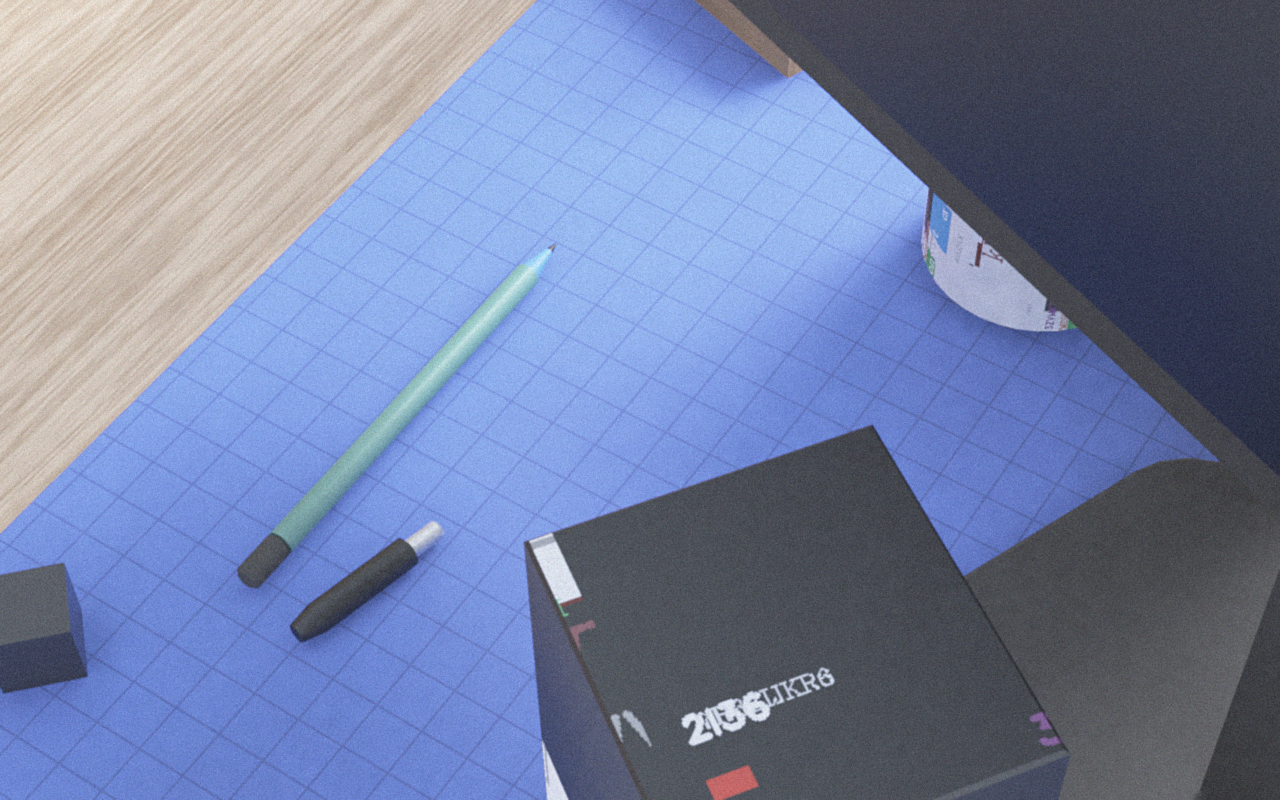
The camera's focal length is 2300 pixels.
From where the camera stands, is point 679,714 or the pen at 390,423 closer? Point 679,714
If you measured from the camera, would point 800,167 or point 176,307 be closer? Point 800,167
From the camera, how far is the plug at 364,583? A rough figure will do. 60 cm
distance camera point 896,175
A rough figure will do. 70 cm
How far is point 765,344 from me, looking through this camera? A rough figure will do. 66 cm
What's the camera's distance to point 1261,559? A rough figure will do. 60 cm
What depth would a depth sensor at the camera report for point 439,627? A rough figure will do. 60 cm
